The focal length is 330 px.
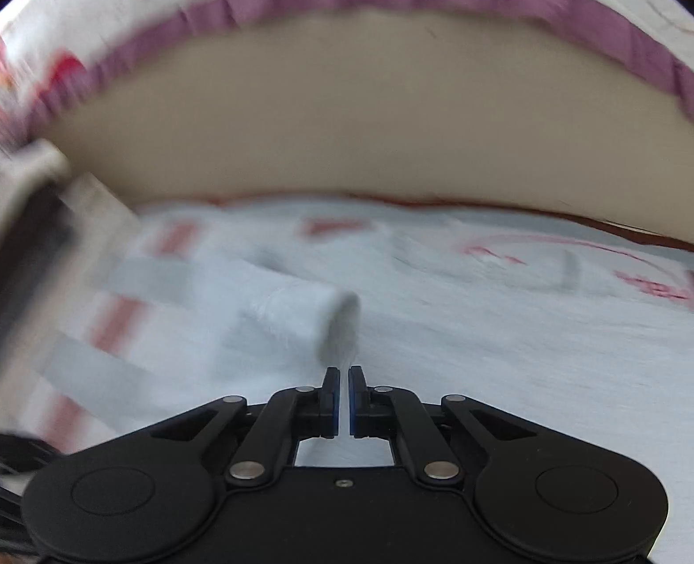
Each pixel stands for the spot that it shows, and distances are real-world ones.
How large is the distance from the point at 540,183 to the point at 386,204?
0.160m

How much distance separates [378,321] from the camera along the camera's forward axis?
234 millimetres

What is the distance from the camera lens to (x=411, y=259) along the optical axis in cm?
26.6

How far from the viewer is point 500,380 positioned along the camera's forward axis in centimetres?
18.5

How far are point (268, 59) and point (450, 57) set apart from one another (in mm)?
166

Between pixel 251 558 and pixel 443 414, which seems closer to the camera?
pixel 251 558

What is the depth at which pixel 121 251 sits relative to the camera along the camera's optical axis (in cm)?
37.7

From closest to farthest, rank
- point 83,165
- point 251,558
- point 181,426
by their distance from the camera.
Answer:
point 251,558
point 181,426
point 83,165

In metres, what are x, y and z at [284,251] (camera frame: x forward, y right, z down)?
(0.305, -0.059, -0.028)

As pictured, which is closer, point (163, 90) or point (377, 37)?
point (377, 37)

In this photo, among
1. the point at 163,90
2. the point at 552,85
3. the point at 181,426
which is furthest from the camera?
the point at 163,90

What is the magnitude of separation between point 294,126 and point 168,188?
0.225m

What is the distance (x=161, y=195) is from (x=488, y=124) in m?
0.432

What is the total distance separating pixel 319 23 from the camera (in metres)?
0.220

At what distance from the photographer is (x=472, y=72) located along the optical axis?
220 millimetres

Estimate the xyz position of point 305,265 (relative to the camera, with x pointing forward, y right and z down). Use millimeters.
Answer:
(286, -37, -14)

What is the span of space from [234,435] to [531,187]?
32.1 cm

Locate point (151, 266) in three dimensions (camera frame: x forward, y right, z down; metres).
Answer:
(0.346, -0.235, -0.021)

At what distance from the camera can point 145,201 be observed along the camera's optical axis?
17.13 inches

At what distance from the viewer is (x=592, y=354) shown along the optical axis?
0.178 m

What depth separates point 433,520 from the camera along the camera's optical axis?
42 millimetres

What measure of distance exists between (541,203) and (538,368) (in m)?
0.183

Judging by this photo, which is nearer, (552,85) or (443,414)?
(443,414)
